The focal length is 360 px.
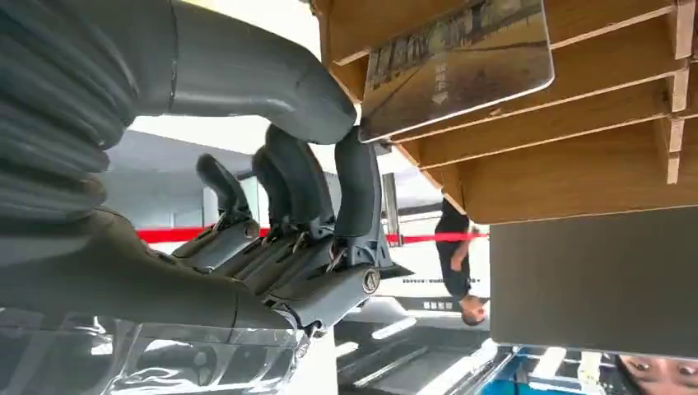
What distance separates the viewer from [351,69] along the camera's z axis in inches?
5.83

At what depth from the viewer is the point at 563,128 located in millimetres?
159

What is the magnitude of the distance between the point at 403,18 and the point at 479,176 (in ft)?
0.441

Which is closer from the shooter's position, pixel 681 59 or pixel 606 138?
pixel 681 59

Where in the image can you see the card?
[457, 62]

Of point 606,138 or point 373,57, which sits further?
point 606,138

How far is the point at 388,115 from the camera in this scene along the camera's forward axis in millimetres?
111

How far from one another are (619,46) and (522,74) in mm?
73

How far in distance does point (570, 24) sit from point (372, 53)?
0.066 m

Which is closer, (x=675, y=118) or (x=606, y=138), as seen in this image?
(x=675, y=118)

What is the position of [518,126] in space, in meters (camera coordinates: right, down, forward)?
(0.081, -0.036, 0.171)

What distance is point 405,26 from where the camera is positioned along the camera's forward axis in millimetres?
124

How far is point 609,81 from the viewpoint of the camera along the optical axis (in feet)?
0.414

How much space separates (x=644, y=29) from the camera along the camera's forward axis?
4.87 inches

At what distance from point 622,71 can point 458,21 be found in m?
0.065

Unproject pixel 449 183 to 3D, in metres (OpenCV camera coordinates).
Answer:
(0.064, -0.011, 0.226)

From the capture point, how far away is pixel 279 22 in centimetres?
24.9

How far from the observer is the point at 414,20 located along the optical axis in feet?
0.402
